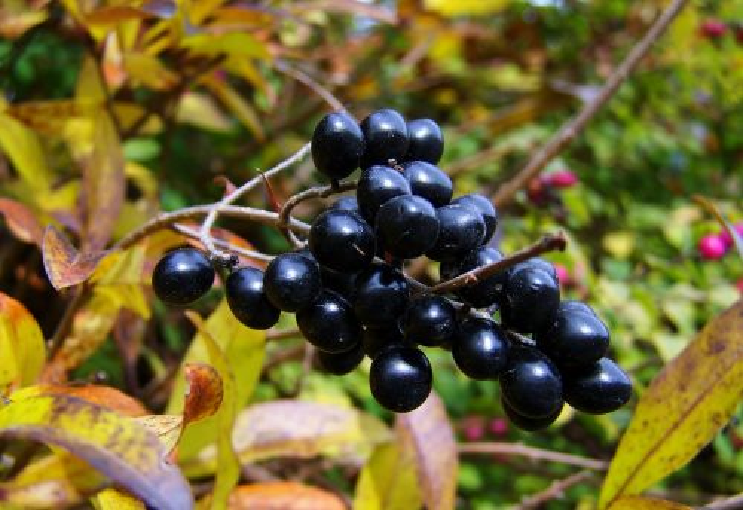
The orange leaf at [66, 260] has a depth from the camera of 5.4 in.
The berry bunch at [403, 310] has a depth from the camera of 4.9 in.
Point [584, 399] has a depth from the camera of 4.8 in.
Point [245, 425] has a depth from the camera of 7.0 in.
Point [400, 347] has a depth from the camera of 4.9 in.
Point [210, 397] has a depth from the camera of 5.0 in.
